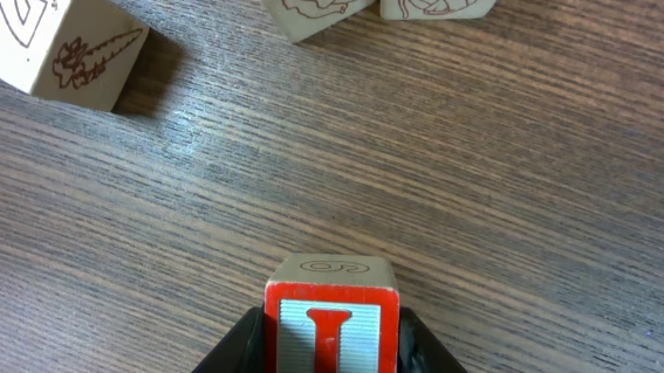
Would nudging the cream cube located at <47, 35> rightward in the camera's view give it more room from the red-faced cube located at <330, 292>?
no

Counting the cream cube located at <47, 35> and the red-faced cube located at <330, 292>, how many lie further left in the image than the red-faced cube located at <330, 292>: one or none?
one

